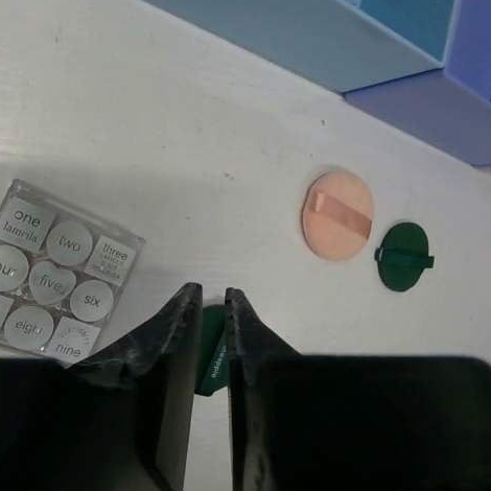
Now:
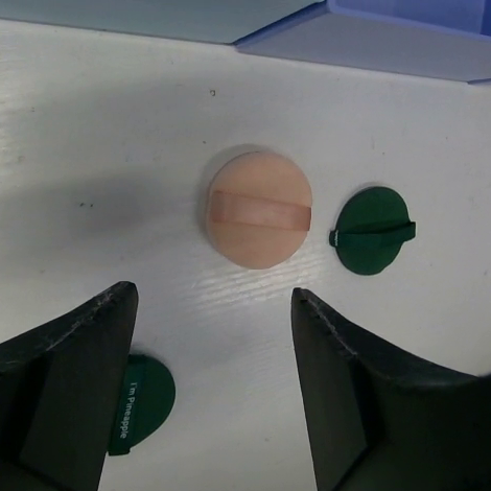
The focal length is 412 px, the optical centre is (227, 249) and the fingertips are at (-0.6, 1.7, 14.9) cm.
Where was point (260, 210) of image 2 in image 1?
[341, 212]
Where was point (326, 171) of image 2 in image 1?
[381, 201]
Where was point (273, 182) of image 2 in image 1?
[352, 195]
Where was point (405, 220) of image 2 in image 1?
[426, 254]
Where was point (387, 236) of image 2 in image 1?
[415, 260]
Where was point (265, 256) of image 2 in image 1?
[336, 251]
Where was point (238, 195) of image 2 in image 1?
[329, 197]
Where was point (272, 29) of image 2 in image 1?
[384, 85]
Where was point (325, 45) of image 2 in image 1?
[409, 106]
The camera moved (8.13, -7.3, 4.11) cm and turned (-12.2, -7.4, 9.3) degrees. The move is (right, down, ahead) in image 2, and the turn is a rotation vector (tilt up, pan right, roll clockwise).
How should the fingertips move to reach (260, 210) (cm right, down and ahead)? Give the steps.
Same point in image 1: (341, 212)
Lens distortion: small
Without the rotation = (341, 212) rotated by (12.2, 7.4, -9.3) degrees = (392, 92)
Shift in x = 392 − 260 = 132 px
Pixels from centre = 392 − 227 = 165 px
Depth = (focal length × move right − pixels from centre × move ahead) ÷ shift = (412 × 8.13 − 165 × 4.11) ÷ 132 = (3349.56 − 678.15) ÷ 132 = 2671.41 ÷ 132 = 20.2 cm
Right of the camera = (x − centre x) × depth ÷ focal length = (260 − 227) × 20.2 ÷ 412 = 1.6 cm
Down from the camera = (y − centre y) × depth ÷ focal length = (210 − 249) × 20.2 ÷ 412 = -1.9 cm
Offset = (right, down, depth) − fingertips = (1.6, -1.9, 20.2) − (-0.6, 1.7, 14.9) = (2.2, -3.6, 5.3) cm
Between the fingers? no
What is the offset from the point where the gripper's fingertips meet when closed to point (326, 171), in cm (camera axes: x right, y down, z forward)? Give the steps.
Same point in image 1: (381, 201)
Lens distortion: small
Without the rotation = (381, 201) rotated by (12.2, 7.4, -9.3) degrees = (437, 70)
Shift in x = 437 − 326 = 111 px
Pixels from centre = 437 − 227 = 210 px
Depth = (focal length × move right − pixels from centre × move ahead) ÷ shift = (412 × 8.13 − 210 × 4.11) ÷ 111 = (3349.56 − 863.1) ÷ 111 = 2486.46 ÷ 111 = 22.4 cm
Right of the camera = (x − centre x) × depth ÷ focal length = (326 − 227) × 22.4 ÷ 412 = 5.4 cm
Down from the camera = (y − centre y) × depth ÷ focal length = (171 − 249) × 22.4 ÷ 412 = -4.2 cm
Offset = (right, down, depth) − fingertips = (5.4, -4.2, 22.4) − (-0.6, 1.7, 14.9) = (6.0, -5.9, 7.5) cm
Between the fingers? no
